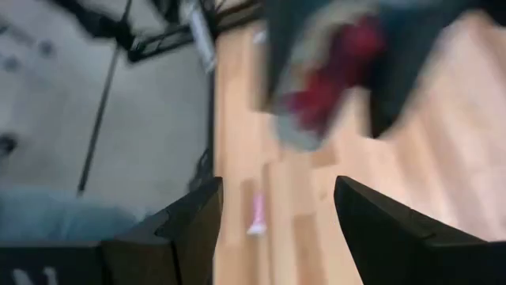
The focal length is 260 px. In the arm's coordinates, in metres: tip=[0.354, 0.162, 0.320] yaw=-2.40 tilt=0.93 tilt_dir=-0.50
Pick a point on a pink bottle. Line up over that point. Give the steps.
Pink bottle: pixel (257, 215)
Spot straight below the gripper: (350, 255)
Offset right in the picture ≈ -0.138 m
Offset up in the picture ≈ 0.065 m
Picture right, in the arm's axes = (cos(yaw), sin(yaw)) = (cos(-2.40), sin(-2.40)) = (-0.737, -0.675)
Picture up, in the arm's axes = (-sin(yaw), cos(yaw)) = (0.675, -0.737)
Move = offset right × picture right + offset up × picture up = -0.138 × (-0.737, -0.675) + 0.065 × (0.675, -0.737) = (0.146, 0.045) m
Target = tip + move = (0.354, 0.162) + (0.146, 0.045) = (0.500, 0.207) m
Distance to move = √(0.146² + 0.045²) = 0.153 m
Lined up before the move (within 0.02 m)? 0.153 ≥ 0.02, so no
